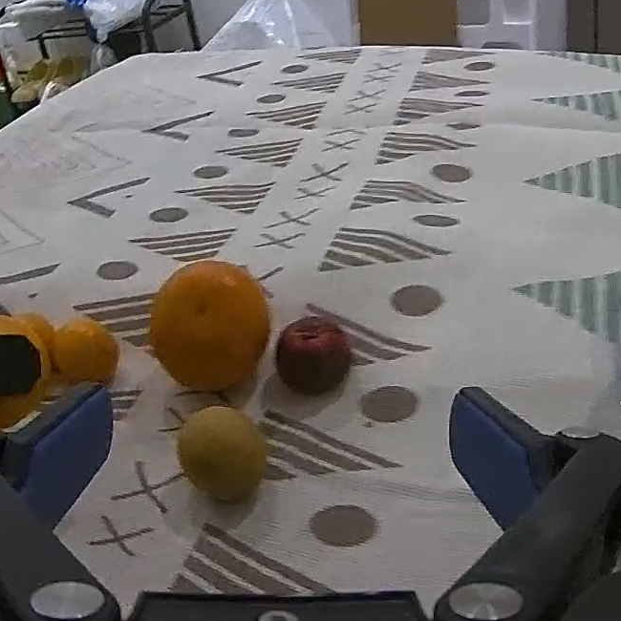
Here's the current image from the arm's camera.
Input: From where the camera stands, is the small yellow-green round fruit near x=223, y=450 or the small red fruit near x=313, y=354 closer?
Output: The small yellow-green round fruit
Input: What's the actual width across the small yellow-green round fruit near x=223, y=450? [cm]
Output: Around 2.8 centimeters
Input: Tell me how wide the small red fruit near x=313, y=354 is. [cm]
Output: Around 2.4 centimeters
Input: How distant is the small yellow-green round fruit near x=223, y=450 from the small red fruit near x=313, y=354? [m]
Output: Around 0.046 meters
